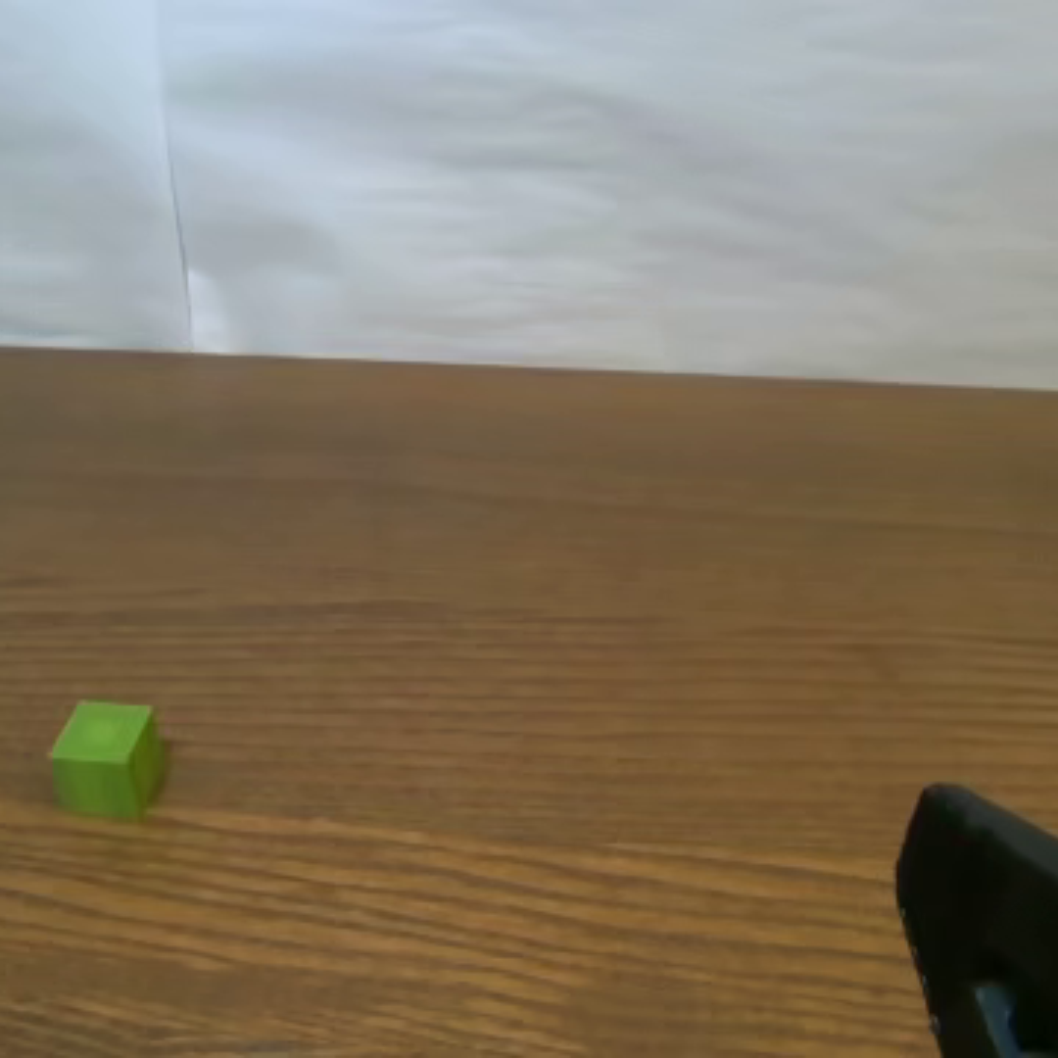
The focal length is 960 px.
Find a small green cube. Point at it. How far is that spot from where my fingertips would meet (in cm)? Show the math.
Where the fingertips would meet: at (433, 824), depth ~ 9.8 cm
Small green cube: at (107, 753), depth ~ 30.7 cm
Forward = object depth - fingertip depth = 30.7 - 9.8 = 20.9 cm
Right of the fingertips ~ -10.4 cm
Down from the fingertips ~ 4.0 cm
Distance = sqrt(forward**2 + right**2 + down**2) = sqrt(20.9**2 + (-10.4)**2 + 4.0**2) = 23.7 cm
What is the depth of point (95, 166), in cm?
59.0
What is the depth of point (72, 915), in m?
0.29
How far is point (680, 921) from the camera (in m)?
0.29
